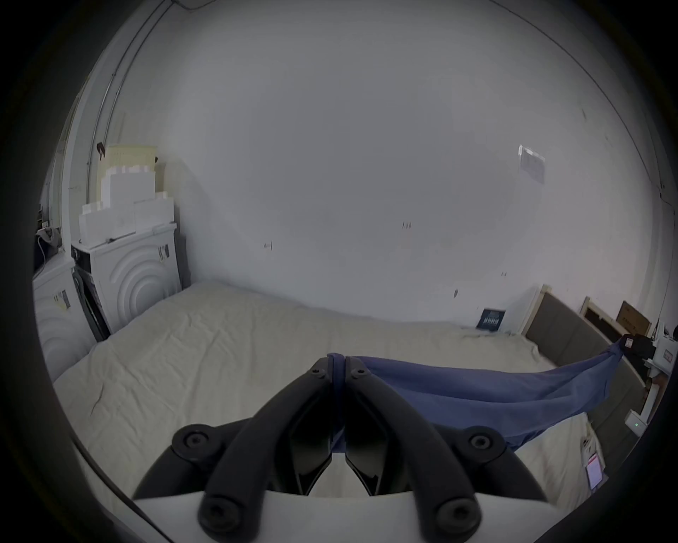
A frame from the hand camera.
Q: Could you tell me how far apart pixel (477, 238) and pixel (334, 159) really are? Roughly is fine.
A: About 766 mm
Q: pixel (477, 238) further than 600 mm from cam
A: Yes
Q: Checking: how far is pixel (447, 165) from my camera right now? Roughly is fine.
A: About 730 mm
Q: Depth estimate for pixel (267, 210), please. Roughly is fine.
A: About 909 mm
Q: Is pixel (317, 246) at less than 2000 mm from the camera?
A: Yes
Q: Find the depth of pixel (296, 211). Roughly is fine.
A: About 893 mm
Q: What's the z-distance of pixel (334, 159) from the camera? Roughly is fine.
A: About 794 mm
